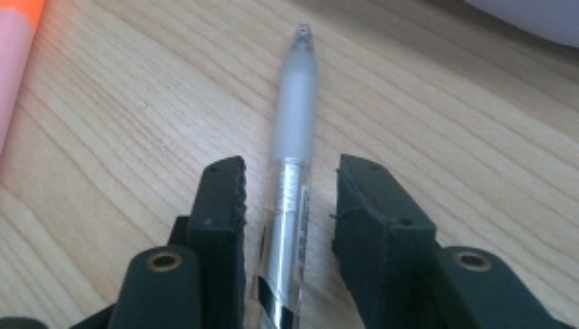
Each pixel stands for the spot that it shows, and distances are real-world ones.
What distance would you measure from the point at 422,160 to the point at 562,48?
0.224ft

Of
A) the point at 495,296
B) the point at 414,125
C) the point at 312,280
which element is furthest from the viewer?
the point at 414,125

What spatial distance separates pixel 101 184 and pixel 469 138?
0.351 feet

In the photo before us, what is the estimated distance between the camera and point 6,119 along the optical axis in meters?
0.12

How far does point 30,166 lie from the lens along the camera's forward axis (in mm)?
120

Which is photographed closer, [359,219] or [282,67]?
[359,219]

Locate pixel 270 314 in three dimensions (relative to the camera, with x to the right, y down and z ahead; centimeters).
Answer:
(-0.4, 3.3, 9.3)

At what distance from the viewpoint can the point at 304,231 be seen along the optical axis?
0.350 ft

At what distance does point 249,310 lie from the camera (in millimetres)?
96

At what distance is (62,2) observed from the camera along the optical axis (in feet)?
0.51

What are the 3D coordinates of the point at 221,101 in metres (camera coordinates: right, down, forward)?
(-0.021, -0.020, 0.133)

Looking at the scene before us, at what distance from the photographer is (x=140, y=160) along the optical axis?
0.12 meters

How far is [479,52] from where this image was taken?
0.15 m

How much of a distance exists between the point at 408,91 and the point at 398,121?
0.040 ft

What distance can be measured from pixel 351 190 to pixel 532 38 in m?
0.11

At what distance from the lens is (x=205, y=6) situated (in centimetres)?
15.5

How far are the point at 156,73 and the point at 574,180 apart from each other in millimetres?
127

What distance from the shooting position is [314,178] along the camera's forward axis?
12.1cm

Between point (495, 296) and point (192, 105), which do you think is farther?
point (192, 105)

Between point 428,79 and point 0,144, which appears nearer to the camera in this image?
point 0,144

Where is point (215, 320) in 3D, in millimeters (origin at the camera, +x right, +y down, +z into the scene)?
(-13, 27, 73)

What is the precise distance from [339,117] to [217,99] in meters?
0.04

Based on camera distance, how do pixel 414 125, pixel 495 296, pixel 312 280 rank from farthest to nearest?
pixel 414 125, pixel 312 280, pixel 495 296
